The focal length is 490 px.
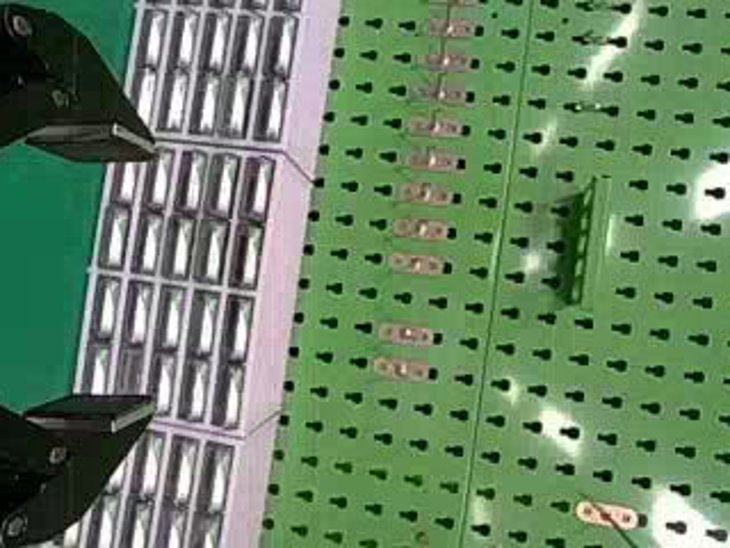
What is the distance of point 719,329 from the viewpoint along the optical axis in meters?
0.643

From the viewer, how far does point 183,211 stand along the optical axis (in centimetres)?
57.7

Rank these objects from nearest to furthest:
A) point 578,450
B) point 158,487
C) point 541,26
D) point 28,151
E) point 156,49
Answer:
1. point 28,151
2. point 158,487
3. point 156,49
4. point 578,450
5. point 541,26

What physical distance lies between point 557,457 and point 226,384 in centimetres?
44.5

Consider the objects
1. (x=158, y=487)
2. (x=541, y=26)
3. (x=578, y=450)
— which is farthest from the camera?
(x=541, y=26)

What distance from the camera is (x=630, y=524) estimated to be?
637 mm

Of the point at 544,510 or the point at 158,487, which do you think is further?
the point at 544,510

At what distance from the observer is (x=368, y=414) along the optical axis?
0.691 meters

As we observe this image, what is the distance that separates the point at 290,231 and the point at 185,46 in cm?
25.5

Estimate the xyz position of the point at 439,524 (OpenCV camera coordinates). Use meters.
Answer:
(0.102, 0.345, 0.673)

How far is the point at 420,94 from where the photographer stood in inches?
28.11

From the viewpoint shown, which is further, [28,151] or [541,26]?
[541,26]

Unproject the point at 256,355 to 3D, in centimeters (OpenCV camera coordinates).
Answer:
(-12.5, 9.4, 56.9)

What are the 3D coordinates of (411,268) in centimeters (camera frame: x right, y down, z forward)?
(6.6, -0.8, 69.7)

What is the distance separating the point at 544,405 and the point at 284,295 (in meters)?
0.380

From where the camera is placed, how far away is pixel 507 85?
70.0 centimetres

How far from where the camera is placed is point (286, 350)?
69.5 cm

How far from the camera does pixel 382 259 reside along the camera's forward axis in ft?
2.358

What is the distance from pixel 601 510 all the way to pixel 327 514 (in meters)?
0.368

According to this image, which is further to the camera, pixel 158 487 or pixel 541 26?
pixel 541 26

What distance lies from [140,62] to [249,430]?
1.522ft

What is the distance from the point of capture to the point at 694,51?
68.6 centimetres

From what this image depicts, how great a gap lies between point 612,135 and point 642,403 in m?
0.365
